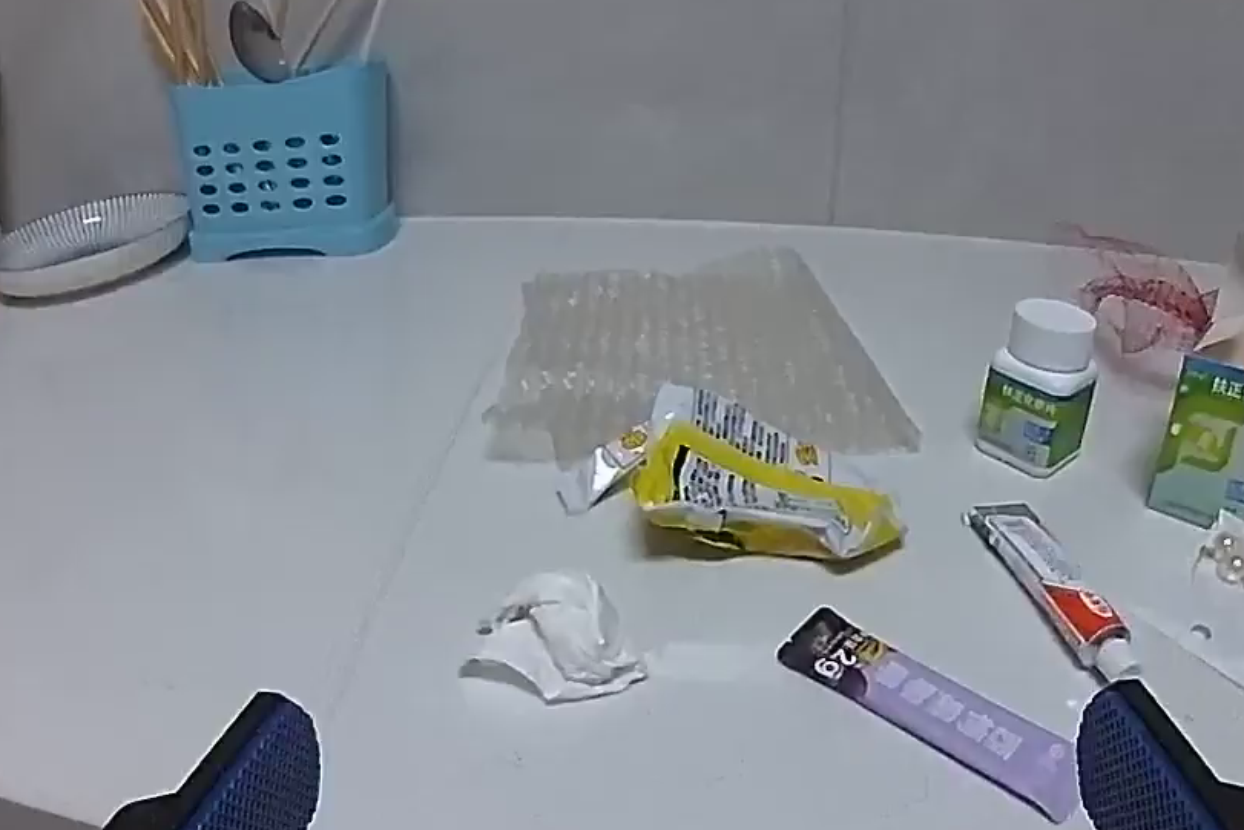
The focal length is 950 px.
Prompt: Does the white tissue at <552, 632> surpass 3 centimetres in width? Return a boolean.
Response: true

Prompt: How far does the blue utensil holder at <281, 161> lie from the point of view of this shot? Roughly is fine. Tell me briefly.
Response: I'd say 58 centimetres.

